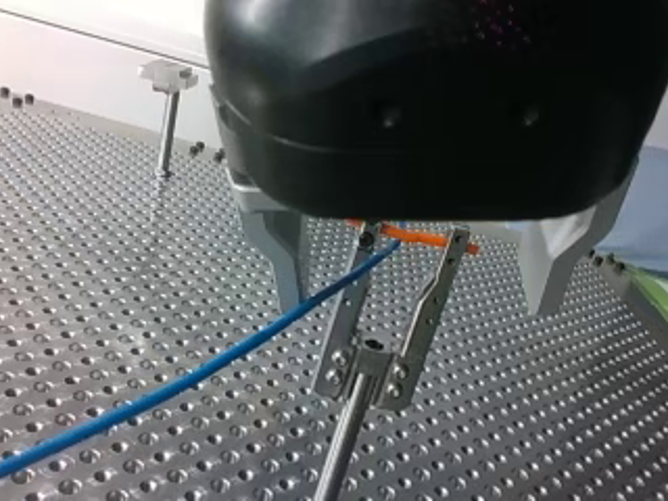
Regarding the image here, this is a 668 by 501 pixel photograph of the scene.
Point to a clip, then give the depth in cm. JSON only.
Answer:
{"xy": [426, 322], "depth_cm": 19.0}

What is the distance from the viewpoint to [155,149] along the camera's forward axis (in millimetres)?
758

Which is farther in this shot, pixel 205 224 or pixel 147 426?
pixel 205 224

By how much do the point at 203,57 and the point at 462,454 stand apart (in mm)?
1078

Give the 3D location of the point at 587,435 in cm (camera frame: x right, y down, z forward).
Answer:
(17.0, 12.4, 41.4)

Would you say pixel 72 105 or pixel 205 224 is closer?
pixel 205 224

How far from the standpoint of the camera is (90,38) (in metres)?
1.248

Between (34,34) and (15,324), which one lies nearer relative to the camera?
(15,324)

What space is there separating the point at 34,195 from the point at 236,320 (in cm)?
23.4

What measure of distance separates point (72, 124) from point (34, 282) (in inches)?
15.59

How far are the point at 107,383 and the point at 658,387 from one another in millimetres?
421

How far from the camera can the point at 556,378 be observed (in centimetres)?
47.4

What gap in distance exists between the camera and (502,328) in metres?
0.534

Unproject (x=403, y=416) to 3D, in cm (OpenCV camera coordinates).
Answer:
(4.2, 10.0, 37.9)

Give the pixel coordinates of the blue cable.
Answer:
[186, 378]

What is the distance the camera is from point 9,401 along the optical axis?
313mm

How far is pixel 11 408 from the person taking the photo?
30.9cm

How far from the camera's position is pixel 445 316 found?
0.529 metres

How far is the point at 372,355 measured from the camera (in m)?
0.192
